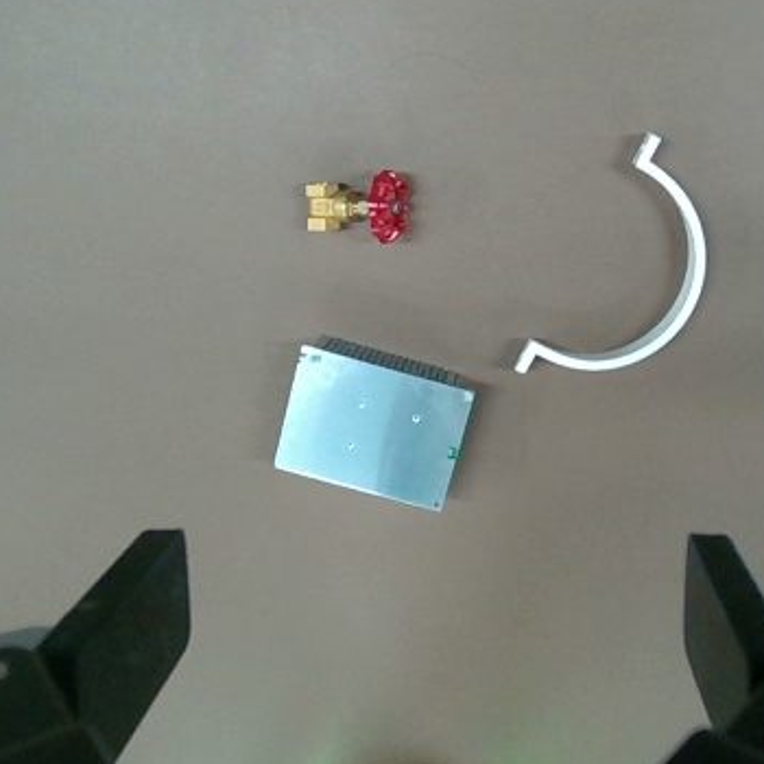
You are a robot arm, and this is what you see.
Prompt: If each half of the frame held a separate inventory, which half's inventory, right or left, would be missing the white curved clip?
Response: left

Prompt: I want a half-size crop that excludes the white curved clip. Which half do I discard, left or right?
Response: right

